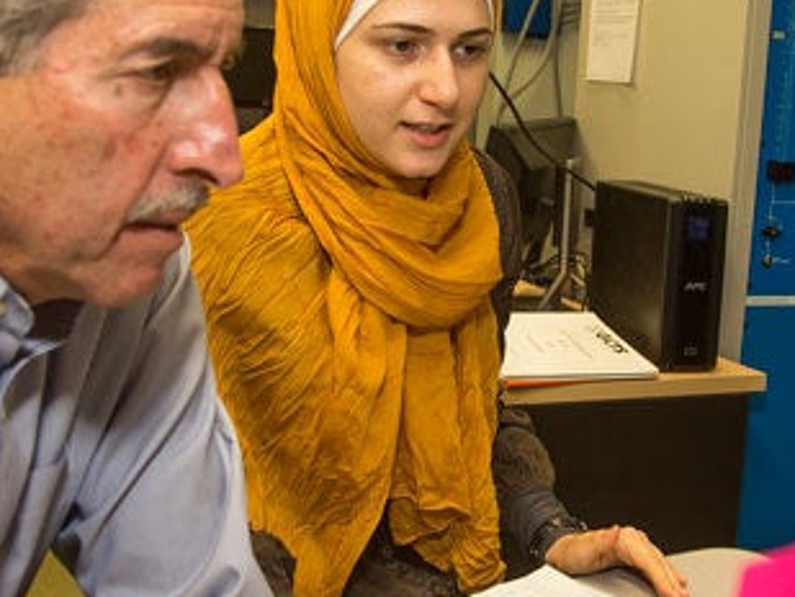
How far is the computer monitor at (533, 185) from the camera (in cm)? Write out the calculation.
Opposite edges: (515, 125), (533, 280)
Real span ≈ 34.9 cm
Apparent span = √((533 - 515)² + (280 - 125)²) = 156 px
Focal length ≈ 1250 px
Depth = focal length · real span / apparent span = 1250 · 34.9 / 156 = 279.6 cm
